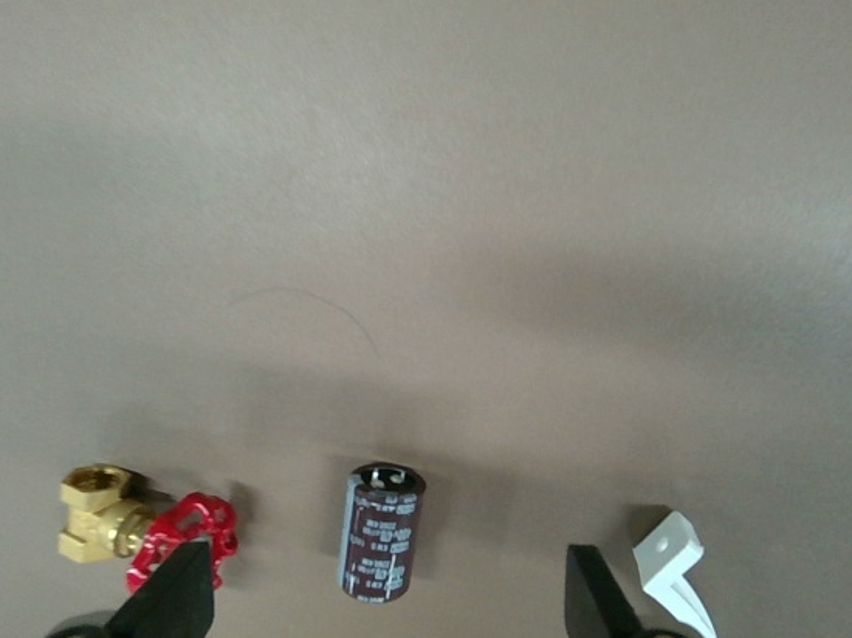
Query: After turning the printed photo 180 degrees, which side of the white clip is the brass valve on, left or right?
Result: right
Query: With 12 o'clock as straight ahead, which is closer to the direction of the brass valve for a viewer in front of the camera looking back at it: 3 o'clock or 9 o'clock?
Result: 3 o'clock
Query: If a robot that mixes up left and right were told to grab the one on the right in this view, which of the white clip or the electrolytic capacitor would it grab?
Result: the electrolytic capacitor
